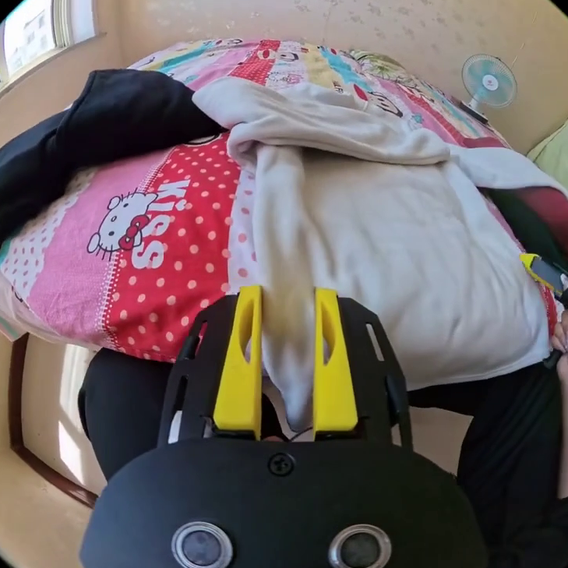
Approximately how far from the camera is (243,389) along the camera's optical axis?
70 millimetres

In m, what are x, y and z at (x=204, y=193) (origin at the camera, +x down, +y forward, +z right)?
(-0.090, 0.201, -0.079)

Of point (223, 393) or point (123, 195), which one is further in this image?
point (123, 195)

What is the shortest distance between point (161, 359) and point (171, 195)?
0.523 ft

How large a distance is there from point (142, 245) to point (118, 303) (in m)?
0.054

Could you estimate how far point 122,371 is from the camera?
164 millimetres

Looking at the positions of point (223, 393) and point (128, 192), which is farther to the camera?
point (128, 192)

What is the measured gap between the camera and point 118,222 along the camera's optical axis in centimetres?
17.9

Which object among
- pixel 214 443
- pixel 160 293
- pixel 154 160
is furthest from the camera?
pixel 154 160

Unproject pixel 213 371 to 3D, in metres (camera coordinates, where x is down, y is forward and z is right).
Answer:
(0.032, 0.075, -0.026)

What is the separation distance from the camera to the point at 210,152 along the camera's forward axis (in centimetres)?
24.5

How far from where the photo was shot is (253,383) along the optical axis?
72 mm

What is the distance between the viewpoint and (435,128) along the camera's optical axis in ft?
1.467

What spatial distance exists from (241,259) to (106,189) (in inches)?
8.19

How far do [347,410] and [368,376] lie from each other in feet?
0.053

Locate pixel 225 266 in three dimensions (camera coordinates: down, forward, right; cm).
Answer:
(-1.5, 17.3, -4.7)

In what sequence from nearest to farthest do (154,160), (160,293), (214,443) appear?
(214,443) → (160,293) → (154,160)

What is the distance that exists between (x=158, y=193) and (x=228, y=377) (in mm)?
213

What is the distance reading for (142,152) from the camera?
0.244 meters

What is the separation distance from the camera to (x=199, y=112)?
0.806 ft

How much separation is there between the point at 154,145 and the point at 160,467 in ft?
1.156

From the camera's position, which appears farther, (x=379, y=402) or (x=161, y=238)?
(x=161, y=238)

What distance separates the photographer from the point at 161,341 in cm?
16.5
